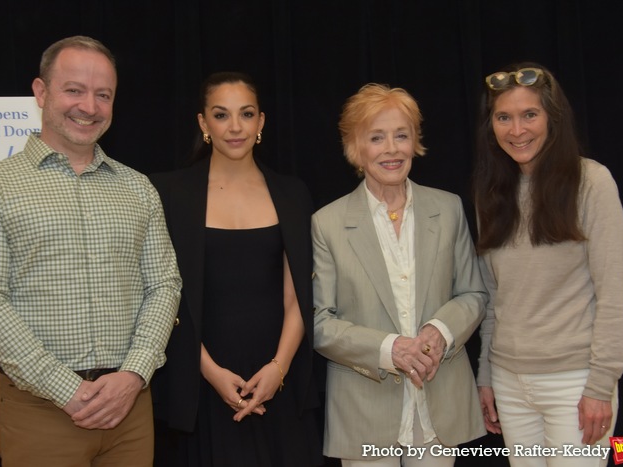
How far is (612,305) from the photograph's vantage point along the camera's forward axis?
212 cm

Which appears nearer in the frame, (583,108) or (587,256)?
(587,256)

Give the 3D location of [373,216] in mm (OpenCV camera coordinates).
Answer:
(222, -61, 2448)

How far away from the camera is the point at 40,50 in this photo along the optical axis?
10.1ft

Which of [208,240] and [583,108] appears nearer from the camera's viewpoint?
[208,240]

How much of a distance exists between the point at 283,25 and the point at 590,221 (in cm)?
178

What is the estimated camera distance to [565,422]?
2171 mm

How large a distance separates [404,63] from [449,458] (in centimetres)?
195

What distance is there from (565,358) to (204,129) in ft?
4.95

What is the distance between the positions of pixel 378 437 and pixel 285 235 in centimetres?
77

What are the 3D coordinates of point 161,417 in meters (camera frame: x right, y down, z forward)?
(-0.54, 0.66, 2.44)

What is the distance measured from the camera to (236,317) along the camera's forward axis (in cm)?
241

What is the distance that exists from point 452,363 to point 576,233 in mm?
618

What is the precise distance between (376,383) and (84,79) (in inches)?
54.2

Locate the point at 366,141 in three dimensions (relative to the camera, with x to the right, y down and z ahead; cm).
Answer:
(20, -33, 246)

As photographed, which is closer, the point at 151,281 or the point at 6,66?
the point at 151,281

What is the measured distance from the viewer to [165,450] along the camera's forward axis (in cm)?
306

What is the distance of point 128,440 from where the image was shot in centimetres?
213

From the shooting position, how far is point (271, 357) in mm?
2445

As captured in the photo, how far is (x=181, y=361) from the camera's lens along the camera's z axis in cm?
235

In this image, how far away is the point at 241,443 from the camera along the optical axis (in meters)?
2.41
